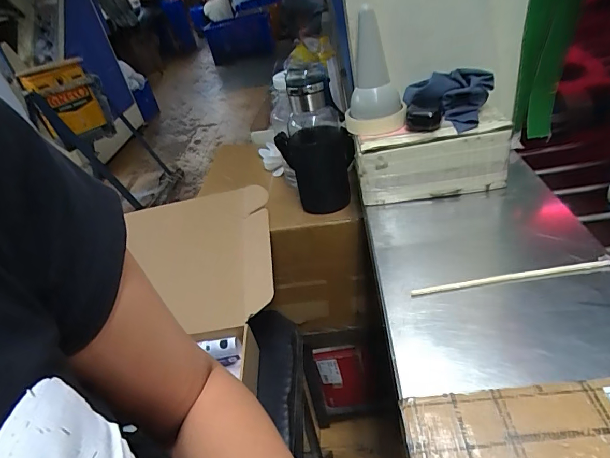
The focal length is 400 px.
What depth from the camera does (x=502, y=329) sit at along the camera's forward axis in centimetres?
36.7

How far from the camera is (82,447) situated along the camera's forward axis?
168 mm

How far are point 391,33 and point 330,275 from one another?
0.430 meters

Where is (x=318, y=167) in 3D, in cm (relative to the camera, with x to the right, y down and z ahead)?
(2.2, -10.4, 68.2)

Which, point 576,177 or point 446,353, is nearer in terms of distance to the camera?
point 446,353

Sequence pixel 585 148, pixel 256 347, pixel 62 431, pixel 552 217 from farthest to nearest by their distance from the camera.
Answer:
1. pixel 585 148
2. pixel 256 347
3. pixel 552 217
4. pixel 62 431

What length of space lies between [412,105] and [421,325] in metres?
0.307

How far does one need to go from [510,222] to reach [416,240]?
0.412 feet

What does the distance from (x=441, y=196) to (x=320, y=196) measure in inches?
9.50

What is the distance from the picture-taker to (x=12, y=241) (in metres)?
0.160

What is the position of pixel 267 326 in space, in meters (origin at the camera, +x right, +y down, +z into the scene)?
(-0.064, 0.167, 0.689)

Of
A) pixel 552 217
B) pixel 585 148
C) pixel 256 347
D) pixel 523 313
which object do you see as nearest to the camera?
pixel 523 313

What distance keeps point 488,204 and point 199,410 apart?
449mm

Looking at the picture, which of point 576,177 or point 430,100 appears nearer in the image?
point 430,100

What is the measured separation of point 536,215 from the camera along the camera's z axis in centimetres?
52.7

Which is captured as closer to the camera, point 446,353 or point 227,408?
point 227,408

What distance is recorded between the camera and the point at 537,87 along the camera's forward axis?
0.621 meters

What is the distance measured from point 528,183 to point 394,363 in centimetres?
32.8

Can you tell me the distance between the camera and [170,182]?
106.80 inches

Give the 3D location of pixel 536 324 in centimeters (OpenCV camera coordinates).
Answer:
(21.1, 8.7, 36.6)

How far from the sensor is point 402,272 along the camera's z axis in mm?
627

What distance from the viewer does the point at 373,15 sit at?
463mm

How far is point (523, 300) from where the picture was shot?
39.3 centimetres
